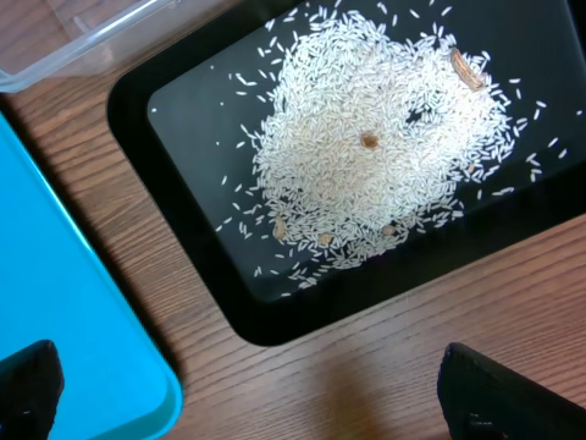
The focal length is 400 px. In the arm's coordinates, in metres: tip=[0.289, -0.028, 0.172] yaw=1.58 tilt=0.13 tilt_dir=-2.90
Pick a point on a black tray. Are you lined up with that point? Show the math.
Black tray: at (271, 319)
Going straight down, the gripper lands at: (257, 190)
Offset right in the image ~ 0.012 m
Offset up in the image ~ -0.092 m
Image right, in the arm's axes = (cos(yaw), sin(yaw)) = (cos(1.58), sin(1.58)) = (-0.009, 1.000)
Image up, in the arm's axes = (-sin(yaw), cos(yaw)) = (-1.000, -0.009)
Move = offset right * image right + offset up * image up = 0.012 * (-0.009, 1.000) + (-0.092) * (-1.000, -0.009) = (0.092, 0.013) m
New position = tip + move = (0.289, -0.028) + (0.092, 0.013) = (0.381, -0.015) m
Distance to move = sqrt(0.092**2 + 0.013**2) = 0.093 m
Lined up (within 0.02 m)? 0.093 >= 0.02, so no
